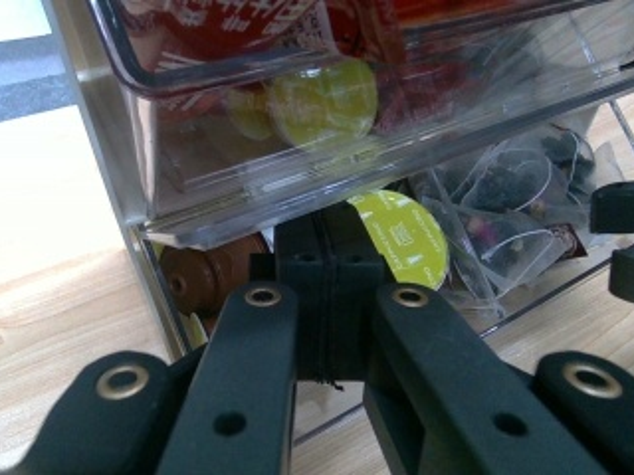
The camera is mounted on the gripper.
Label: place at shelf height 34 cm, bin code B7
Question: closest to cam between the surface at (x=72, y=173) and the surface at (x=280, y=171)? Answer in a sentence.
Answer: When the surface at (x=72, y=173) and the surface at (x=280, y=171) are compared by distance to the camera, the closer is the surface at (x=280, y=171).

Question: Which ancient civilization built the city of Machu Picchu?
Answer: The Inca

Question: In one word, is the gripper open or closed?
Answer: Closed

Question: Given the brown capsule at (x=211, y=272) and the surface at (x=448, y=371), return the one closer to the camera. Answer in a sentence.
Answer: Measured from the camera, the closer of the brown capsule at (x=211, y=272) and the surface at (x=448, y=371) is the surface at (x=448, y=371).

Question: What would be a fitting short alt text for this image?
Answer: Gripper reaching into a clear drawer

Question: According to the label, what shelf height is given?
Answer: 34 cm

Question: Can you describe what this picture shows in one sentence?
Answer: A black robotic gripper reaches into a clear plastic drawer organizer holding coffee-style capsules, mesh tea bags and red packets on a wooden surface.

